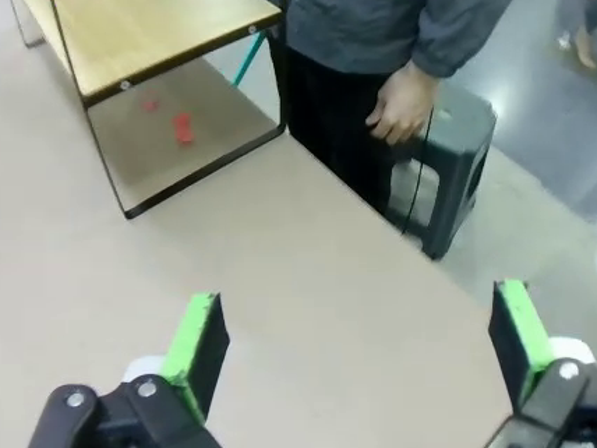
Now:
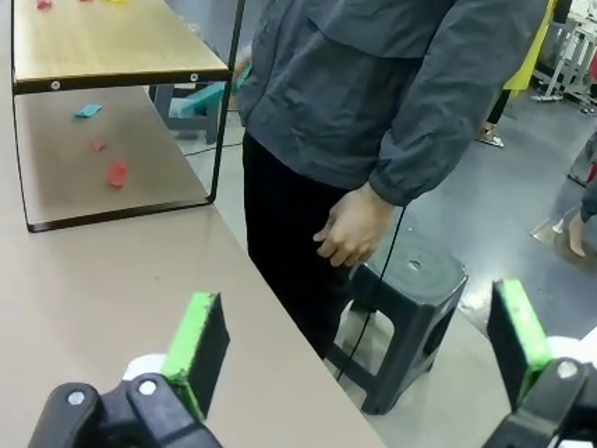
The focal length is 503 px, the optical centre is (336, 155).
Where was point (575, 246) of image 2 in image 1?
[584, 58]
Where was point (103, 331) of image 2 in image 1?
[244, 294]
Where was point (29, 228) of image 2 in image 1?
[126, 214]
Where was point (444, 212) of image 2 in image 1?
hidden
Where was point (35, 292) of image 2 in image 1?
[164, 279]
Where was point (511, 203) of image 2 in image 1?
[514, 23]
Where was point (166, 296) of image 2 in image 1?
[284, 240]
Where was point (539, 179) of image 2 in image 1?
out of view
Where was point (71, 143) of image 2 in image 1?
[123, 109]
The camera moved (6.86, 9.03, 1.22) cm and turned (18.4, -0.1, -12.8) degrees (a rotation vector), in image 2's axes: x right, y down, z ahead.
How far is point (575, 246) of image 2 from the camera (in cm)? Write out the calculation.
Match in image 1: (584, 58)
Lens distortion: too large to triangulate
Estimated depth ≈ 224.3 cm
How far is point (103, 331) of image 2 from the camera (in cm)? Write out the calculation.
Match in image 1: (244, 294)
Lens distortion: too large to triangulate
Estimated depth ≈ 36.7 cm
